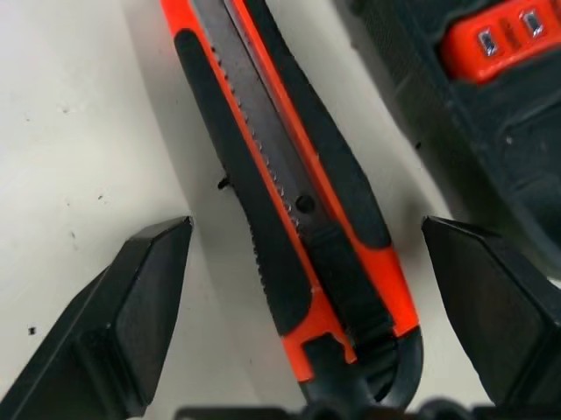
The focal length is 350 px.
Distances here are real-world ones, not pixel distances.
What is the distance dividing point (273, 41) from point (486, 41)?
6.0 cm

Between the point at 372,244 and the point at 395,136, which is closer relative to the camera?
the point at 372,244

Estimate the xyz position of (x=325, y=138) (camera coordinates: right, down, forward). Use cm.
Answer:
(1.2, -2.0, 9.5)

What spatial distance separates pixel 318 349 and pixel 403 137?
2.74 inches

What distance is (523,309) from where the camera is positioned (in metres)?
0.06

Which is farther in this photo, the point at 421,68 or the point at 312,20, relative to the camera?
the point at 312,20

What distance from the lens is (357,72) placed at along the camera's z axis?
4.44 inches

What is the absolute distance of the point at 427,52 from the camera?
0.303 feet

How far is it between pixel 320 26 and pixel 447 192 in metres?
0.07

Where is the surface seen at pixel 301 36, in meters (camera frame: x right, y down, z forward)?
(0.007, -0.057, 0.112)

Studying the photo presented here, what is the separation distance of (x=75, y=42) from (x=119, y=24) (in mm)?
15

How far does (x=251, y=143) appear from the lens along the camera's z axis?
9.5 cm

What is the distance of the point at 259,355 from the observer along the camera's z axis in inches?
3.75

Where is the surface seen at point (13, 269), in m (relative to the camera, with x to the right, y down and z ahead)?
(-0.076, 0.017, 0.098)

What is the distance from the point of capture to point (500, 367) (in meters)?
0.07

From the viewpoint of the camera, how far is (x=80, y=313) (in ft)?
0.20

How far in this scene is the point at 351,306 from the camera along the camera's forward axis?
0.09 m

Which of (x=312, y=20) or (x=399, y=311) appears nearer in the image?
(x=399, y=311)

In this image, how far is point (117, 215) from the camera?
0.10 m

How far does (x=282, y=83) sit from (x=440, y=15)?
0.05 meters
